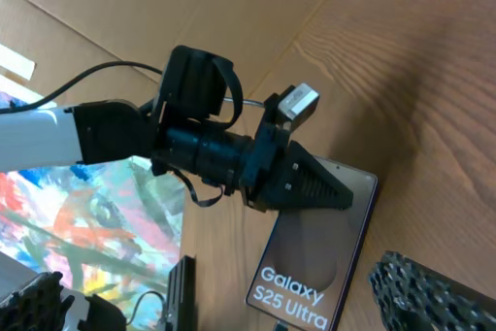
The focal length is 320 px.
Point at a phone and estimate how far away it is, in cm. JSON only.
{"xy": [298, 290], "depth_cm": 28.7}
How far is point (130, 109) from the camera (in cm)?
30.7
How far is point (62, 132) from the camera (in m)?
0.292
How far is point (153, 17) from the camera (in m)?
0.705
